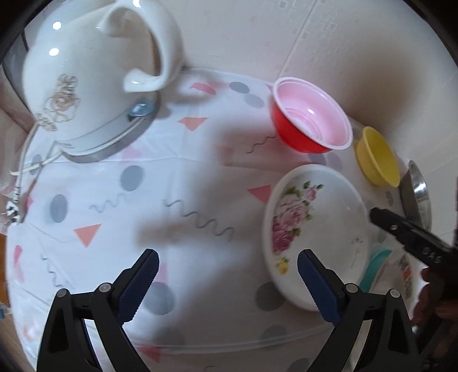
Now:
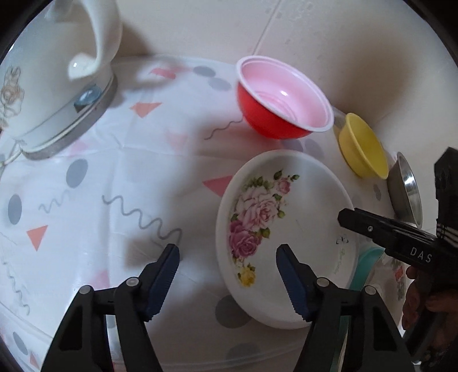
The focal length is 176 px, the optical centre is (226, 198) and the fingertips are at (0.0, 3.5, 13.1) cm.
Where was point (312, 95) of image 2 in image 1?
[335, 114]
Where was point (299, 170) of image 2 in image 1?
[324, 181]
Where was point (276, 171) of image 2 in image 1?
[305, 181]
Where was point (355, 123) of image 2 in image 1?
[370, 135]
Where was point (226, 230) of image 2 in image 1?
[270, 230]
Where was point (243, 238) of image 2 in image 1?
[280, 236]
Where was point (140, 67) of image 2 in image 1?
[180, 80]
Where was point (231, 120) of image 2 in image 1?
[267, 136]
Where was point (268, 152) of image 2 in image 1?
[301, 167]
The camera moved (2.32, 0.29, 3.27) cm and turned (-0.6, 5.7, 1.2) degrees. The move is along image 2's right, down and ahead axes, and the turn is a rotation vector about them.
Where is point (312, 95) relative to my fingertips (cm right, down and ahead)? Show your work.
Same point in image 1: (335, 114)
Lens distortion: too large to triangulate
Depth ≈ 16.9 cm
Right of the camera ≈ 10.4 cm
Down from the camera ≈ -12.6 cm
From the fingertips = (right, down, depth) - fingertips = (10.4, -12.6, 16.9) - (0.0, 3.5, 13.1) = (10.4, -16.1, 3.8) cm
If I closed now, would that point be between the fingertips? no
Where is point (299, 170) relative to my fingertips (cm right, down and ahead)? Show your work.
Same point in image 1: (324, 181)
Lens distortion: too large to triangulate
Depth ≈ 16.1 cm
Right of the camera ≈ 7.2 cm
Down from the camera ≈ -2.7 cm
From the fingertips = (right, down, depth) - fingertips = (7.2, -2.7, 16.1) - (0.0, 3.5, 13.1) = (7.2, -6.2, 3.0) cm
If I closed now, would that point be between the fingertips? no
